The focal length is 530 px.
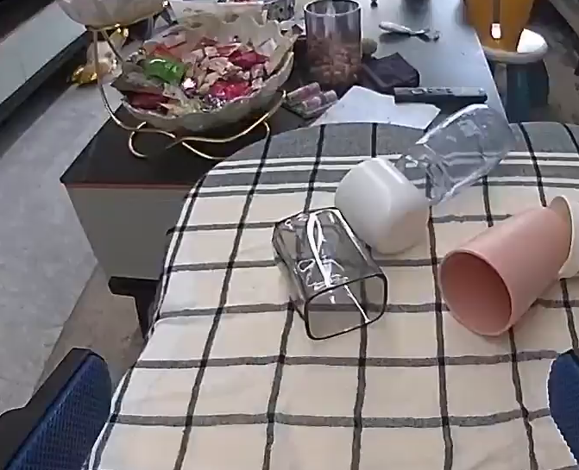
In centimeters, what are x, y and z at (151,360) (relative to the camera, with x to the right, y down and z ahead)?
(-10.9, 9.9, 39.9)

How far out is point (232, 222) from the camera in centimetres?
51.4

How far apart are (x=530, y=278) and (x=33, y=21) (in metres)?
1.934

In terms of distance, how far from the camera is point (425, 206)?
1.448ft

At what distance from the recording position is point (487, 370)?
36.1 centimetres

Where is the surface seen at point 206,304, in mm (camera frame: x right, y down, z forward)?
(-69, 59, 438)

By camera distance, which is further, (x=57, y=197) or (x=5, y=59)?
(x=5, y=59)

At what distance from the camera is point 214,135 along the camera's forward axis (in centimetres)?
73.8

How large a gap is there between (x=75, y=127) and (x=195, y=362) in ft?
5.239

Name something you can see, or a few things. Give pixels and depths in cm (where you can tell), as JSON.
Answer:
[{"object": "checked tablecloth", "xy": [336, 463], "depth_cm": 32.3}, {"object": "white cup", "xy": [384, 204], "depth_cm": 43.1}, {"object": "coffee table", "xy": [422, 21], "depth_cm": 112.1}, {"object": "clear tall cup", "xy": [456, 148]}, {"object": "clear square glass", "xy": [330, 272]}, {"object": "pink cup", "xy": [496, 272]}]

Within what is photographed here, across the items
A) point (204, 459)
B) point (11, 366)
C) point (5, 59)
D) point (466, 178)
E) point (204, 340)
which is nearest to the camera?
point (204, 459)

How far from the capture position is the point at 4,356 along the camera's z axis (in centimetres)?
102.4

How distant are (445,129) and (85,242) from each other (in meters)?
1.046

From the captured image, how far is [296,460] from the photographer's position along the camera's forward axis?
1.075ft

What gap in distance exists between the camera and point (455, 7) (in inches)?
47.45

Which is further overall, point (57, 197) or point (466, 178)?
point (57, 197)

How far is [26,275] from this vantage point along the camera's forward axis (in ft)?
3.949

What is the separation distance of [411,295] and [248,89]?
448mm
